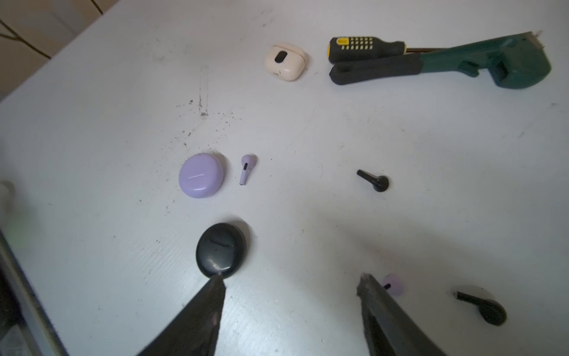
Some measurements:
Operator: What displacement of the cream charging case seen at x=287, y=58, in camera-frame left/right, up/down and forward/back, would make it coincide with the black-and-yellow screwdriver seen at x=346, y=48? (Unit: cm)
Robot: 7.2 to the right, 0.5 up, 1.1 back
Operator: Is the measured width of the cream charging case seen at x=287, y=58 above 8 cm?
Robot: no
